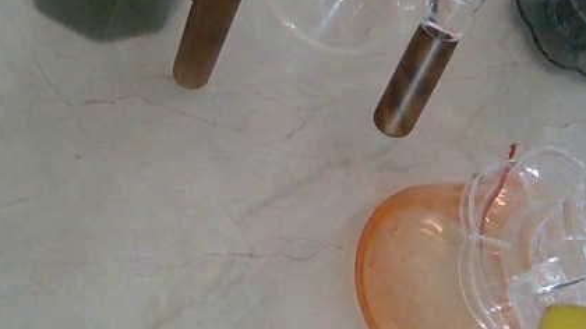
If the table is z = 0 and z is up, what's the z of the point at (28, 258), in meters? 0.000 m
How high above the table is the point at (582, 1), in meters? 0.047 m
